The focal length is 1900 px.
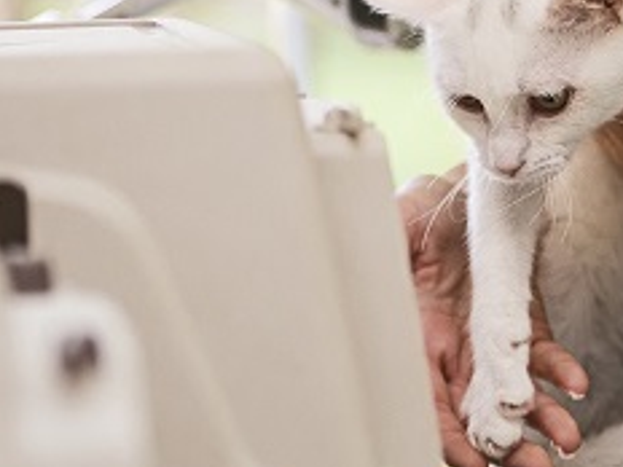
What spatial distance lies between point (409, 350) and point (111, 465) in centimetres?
23

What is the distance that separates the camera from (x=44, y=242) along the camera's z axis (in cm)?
61

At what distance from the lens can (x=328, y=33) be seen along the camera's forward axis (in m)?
2.10

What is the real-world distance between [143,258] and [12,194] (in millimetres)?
45

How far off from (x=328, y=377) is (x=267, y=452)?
0.03m

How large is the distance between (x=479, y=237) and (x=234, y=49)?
0.50 meters

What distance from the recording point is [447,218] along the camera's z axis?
1.24 meters

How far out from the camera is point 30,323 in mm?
476

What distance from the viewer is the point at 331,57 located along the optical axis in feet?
7.29

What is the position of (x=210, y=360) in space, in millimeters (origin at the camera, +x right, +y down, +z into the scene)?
(-32, 41, 623)

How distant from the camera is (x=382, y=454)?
2.10 feet

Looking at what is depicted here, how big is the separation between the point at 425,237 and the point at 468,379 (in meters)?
0.14

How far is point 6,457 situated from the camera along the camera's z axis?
0.42 metres

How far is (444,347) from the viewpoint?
1165 millimetres

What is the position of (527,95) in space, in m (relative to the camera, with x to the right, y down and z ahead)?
(0.13, -0.08, 1.14)

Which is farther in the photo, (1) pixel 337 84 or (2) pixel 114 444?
(1) pixel 337 84

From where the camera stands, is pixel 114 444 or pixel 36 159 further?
pixel 36 159

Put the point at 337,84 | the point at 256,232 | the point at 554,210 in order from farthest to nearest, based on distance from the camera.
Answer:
the point at 337,84
the point at 554,210
the point at 256,232

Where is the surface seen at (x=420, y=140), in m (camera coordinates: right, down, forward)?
(0.13, -0.11, 2.34)

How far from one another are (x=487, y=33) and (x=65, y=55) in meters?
0.54

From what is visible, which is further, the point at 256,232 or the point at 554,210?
the point at 554,210

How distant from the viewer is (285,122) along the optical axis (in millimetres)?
636

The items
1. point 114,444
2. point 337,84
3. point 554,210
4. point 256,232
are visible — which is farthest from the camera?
point 337,84
